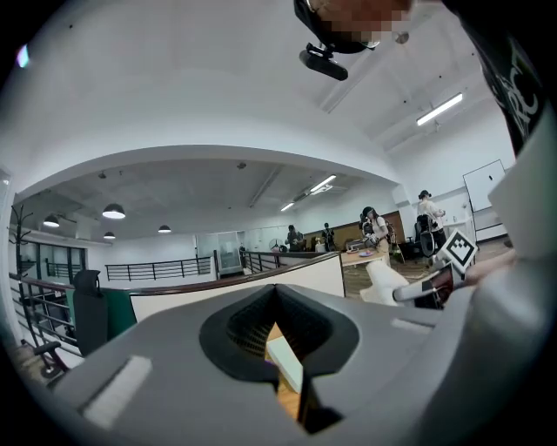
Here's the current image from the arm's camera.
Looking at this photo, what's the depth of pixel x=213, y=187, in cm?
379.4 centimetres
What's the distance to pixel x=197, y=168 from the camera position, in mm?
2839 millimetres
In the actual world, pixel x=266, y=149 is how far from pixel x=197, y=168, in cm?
256.0 centimetres
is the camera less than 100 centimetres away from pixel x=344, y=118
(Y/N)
N
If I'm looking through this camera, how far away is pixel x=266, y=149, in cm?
123.6 centimetres
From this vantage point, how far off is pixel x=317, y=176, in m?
4.244 metres
